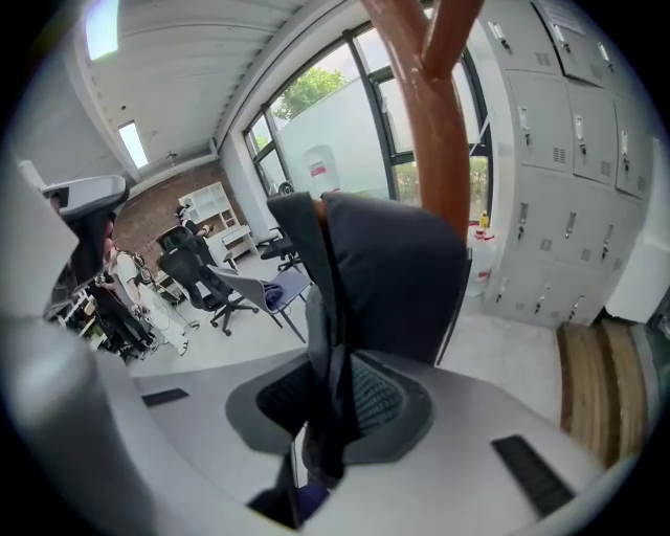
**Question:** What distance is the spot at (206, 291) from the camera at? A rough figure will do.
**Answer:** 1.2 m

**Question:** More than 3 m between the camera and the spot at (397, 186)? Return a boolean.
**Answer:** False

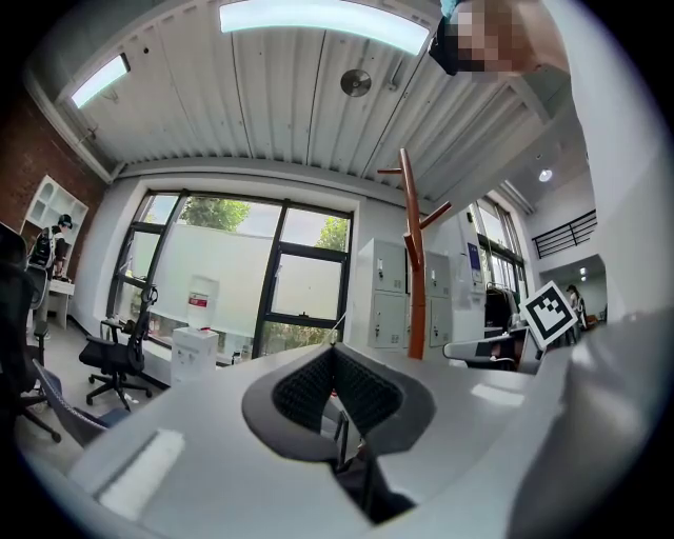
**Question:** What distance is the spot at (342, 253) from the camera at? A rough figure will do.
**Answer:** 2.0 m

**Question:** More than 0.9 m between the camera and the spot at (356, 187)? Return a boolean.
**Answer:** True

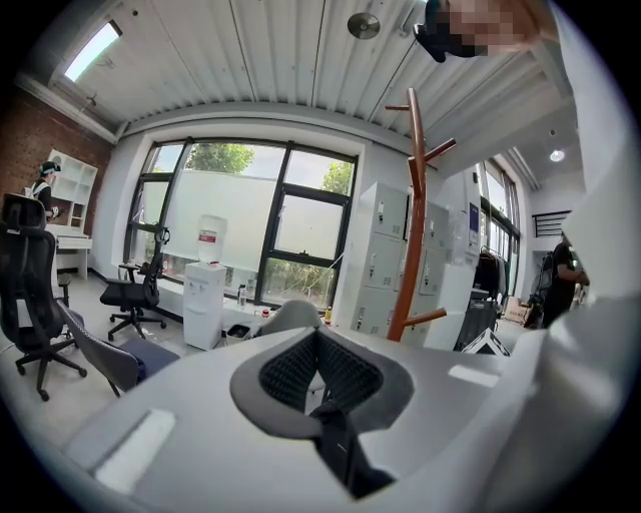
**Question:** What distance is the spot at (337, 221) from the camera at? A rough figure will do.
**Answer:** 1.9 m

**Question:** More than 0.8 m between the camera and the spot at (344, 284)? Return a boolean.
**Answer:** True

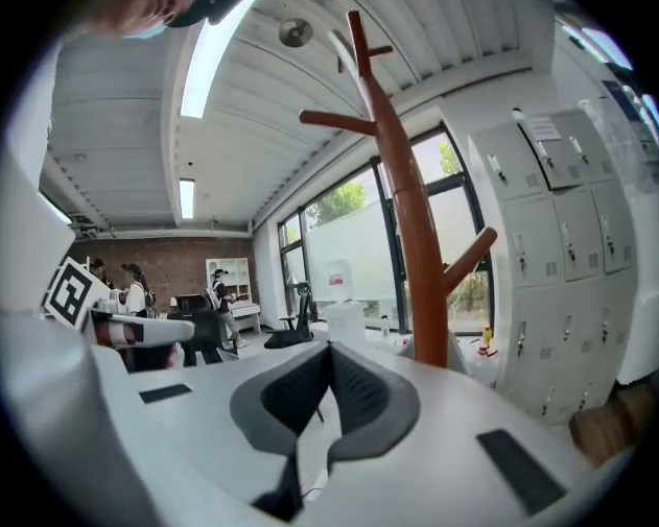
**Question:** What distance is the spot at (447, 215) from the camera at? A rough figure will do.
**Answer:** 1.3 m

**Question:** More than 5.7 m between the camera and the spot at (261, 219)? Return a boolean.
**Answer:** False

